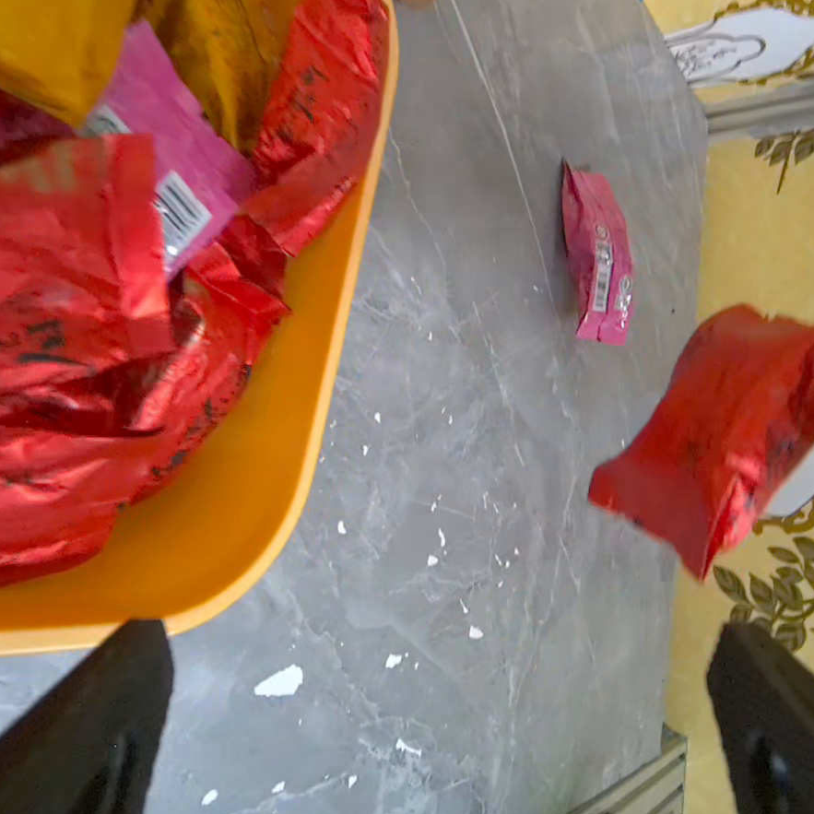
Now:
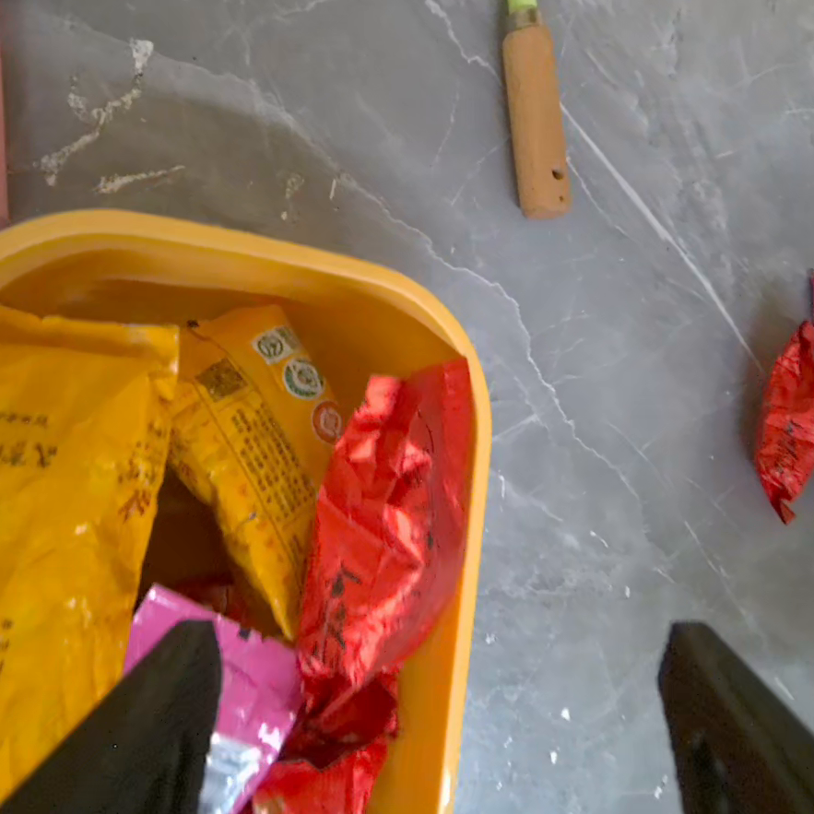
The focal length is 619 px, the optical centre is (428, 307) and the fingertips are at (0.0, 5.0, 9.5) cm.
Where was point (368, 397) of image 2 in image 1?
out of view
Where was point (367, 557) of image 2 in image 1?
[333, 66]
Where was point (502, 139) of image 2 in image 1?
out of view
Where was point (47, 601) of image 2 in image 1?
out of view
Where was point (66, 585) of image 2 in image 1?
out of view
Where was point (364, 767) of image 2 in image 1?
[257, 325]
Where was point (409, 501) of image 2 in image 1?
[370, 35]
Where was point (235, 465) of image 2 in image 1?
out of view
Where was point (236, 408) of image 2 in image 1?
out of view
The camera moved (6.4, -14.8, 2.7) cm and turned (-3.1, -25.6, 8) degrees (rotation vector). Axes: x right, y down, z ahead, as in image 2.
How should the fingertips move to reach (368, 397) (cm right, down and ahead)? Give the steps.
In image 1: out of view, so can't triangulate
Depth by eye ≈ 16.3 cm
Right of the camera ≈ -1.6 cm
Down from the camera ≈ 2.2 cm
Offset = (right, down, depth) - fingertips = (-1.6, 2.2, 16.3) - (0.0, 5.0, 9.5) = (-1.6, -2.8, 6.8) cm
Between the fingers? no
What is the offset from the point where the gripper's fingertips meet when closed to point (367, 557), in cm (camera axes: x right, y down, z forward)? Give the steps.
In image 1: (333, 66)
Lens distortion: small
With the camera's turn undone = (333, 66) rotated by (3.1, 25.6, -8) degrees = (578, 17)
Parallax in y = 17 - 557 = -540 px
Pixels from centre = 17 - 307 = -290 px
Depth = (focal length * move down - pixels from centre * move ahead) / parallax = (619 * (-14.8) - (-290) * 2.7) / (-540) = (-9161.2 - (-783)) / (-540) = -8378.2 / (-540) = 15.5 cm
Right of the camera ≈ -1.5 cm
Down from the camera ≈ 5.9 cm
Offset = (right, down, depth) - fingertips = (-1.5, 5.9, 15.5) - (0.0, 5.0, 9.5) = (-1.5, 0.9, 6.0) cm
Between the fingers? no
